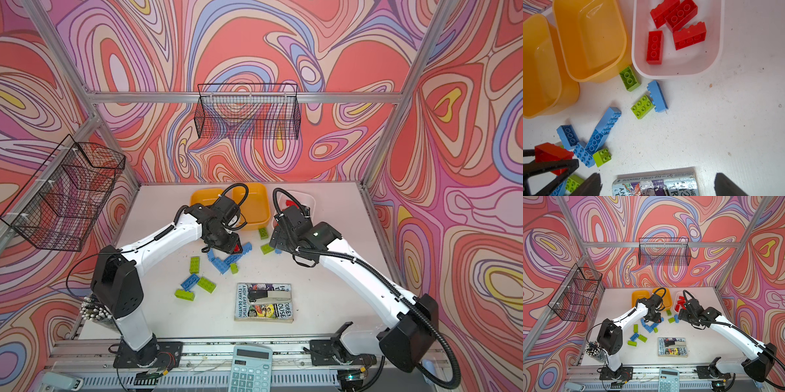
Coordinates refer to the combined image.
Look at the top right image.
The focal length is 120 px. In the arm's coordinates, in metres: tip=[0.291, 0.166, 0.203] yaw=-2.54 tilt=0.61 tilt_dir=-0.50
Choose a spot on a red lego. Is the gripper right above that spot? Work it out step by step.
Red lego: at (550, 152)
Where the gripper would land: (680, 139)
Error right in the image ≈ -0.189 m
Error up in the image ≈ -0.006 m
Image right, in the arm's axes = (cos(yaw), sin(yaw)) = (cos(-2.54), sin(-2.54)) = (-0.824, -0.566)
Image up, in the arm's axes = (-sin(yaw), cos(yaw)) = (0.566, -0.824)
Move = error right * image right + error up * image up = -0.189 * (-0.824, -0.566) + (-0.006) * (0.566, -0.824) = (0.152, 0.112) m
Goal = tip + move = (0.291, 0.166) + (0.152, 0.112) = (0.443, 0.278) m
Distance to move = sqrt(0.152^2 + 0.112^2) = 0.189 m
Lined up (within 0.02 m)? 0.189 >= 0.02, so no
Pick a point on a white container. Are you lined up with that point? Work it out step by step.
White container: at (677, 71)
Where the gripper would land: (680, 139)
Error right in the image ≈ -0.004 m
Error up in the image ≈ 0.143 m
Image right, in the arm's axes = (cos(yaw), sin(yaw)) = (cos(-2.54), sin(-2.54)) = (-0.824, -0.566)
Image up, in the arm's axes = (-sin(yaw), cos(yaw)) = (0.566, -0.824)
Move = error right * image right + error up * image up = -0.004 * (-0.824, -0.566) + 0.143 * (0.566, -0.824) = (0.084, -0.116) m
Goal = tip + move = (0.291, 0.166) + (0.084, -0.116) = (0.375, 0.050) m
Distance to move = sqrt(0.084^2 + (-0.116)^2) = 0.143 m
Lined up (within 0.02 m)? 0.143 >= 0.02, so no
